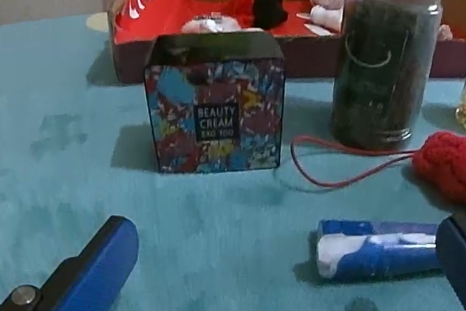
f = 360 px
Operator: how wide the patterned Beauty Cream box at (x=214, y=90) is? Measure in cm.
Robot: I'd say 6.7cm.
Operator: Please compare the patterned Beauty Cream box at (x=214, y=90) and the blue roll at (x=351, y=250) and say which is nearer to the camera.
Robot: Looks like the blue roll.
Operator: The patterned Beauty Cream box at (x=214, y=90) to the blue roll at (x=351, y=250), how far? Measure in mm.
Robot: Roughly 96mm.
